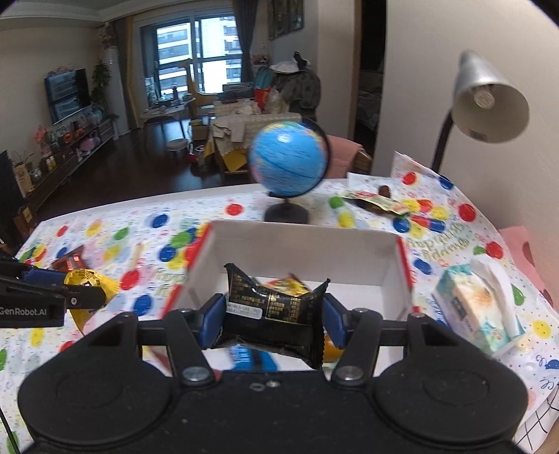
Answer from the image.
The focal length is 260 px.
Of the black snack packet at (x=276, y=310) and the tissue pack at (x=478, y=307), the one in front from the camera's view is the black snack packet.
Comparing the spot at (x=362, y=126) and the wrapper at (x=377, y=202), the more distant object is the spot at (x=362, y=126).
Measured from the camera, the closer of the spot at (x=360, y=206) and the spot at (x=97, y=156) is the spot at (x=360, y=206).
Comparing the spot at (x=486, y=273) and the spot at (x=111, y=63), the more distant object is the spot at (x=111, y=63).
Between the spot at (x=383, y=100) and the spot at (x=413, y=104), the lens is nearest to the spot at (x=413, y=104).
